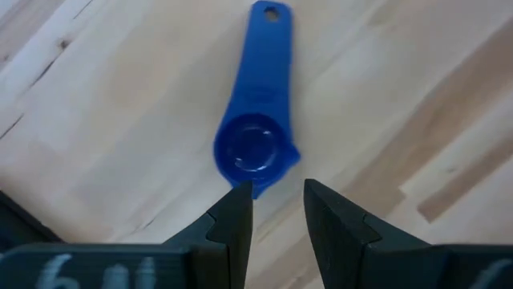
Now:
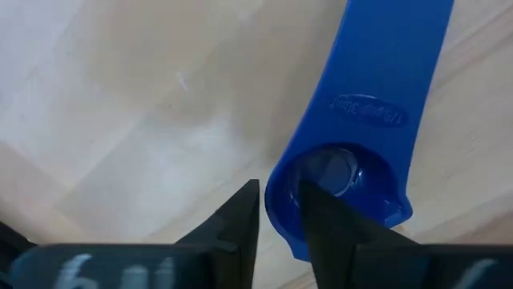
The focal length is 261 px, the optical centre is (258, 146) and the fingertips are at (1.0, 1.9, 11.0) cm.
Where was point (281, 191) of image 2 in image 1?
[224, 151]
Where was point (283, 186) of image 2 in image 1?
[225, 148]
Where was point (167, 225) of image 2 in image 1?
[150, 200]
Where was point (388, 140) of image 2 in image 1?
[274, 108]
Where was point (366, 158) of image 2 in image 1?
[268, 124]
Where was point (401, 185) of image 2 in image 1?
[288, 136]
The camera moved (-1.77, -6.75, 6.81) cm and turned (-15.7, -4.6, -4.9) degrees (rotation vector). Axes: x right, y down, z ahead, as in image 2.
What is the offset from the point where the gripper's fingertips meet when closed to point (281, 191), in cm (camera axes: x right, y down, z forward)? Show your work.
Same point in image 1: (224, 151)
Lens distortion: small
Without the rotation = (224, 151) rotated by (15.7, 4.6, 4.9) degrees = (247, 76)
Shift in y = 76 - 191 = -115 px
Pixels from centre = 76 - 146 = -70 px
Depth = (focal length × move down - pixels from centre × move ahead) / shift = (261 × (-6.75) - (-70) × 6.81) / (-115) = (-1761.75 - (-476.7)) / (-115) = -1285.05 / (-115) = 11.2 cm
Right of the camera = (x - centre x) × depth / focal length = (281 - 258) × 11.2 / 261 = 1.0 cm
Down from the camera = (y - centre y) × depth / focal length = (191 - 146) × 11.2 / 261 = 1.9 cm
From the fingertips = (right, down, depth) - fingertips = (1.0, 1.9, 11.2) - (1.0, 1.9, 11.0) = (0.0, 0.0, 0.2) cm
Would the fingertips close on that exact spot? yes
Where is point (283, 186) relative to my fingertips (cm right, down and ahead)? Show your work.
Same point in image 1: (225, 148)
Lens distortion: small
Without the rotation = (225, 148) rotated by (15.7, 4.6, 4.9) degrees = (248, 73)
Shift in y = 73 - 186 = -113 px
Pixels from centre = 73 - 146 = -73 px
Depth = (focal length × move down - pixels from centre × move ahead) / shift = (261 × (-6.75) - (-73) × 6.81) / (-113) = (-1761.75 - (-497.13)) / (-113) = -1264.62 / (-113) = 11.2 cm
Right of the camera = (x - centre x) × depth / focal length = (283 - 258) × 11.2 / 261 = 1.1 cm
Down from the camera = (y - centre y) × depth / focal length = (186 - 146) × 11.2 / 261 = 1.7 cm
From the fingertips = (right, down, depth) - fingertips = (1.1, 1.7, 11.2) - (1.0, 1.9, 11.0) = (0.1, -0.2, 0.2) cm
Would the fingertips close on that exact spot? yes
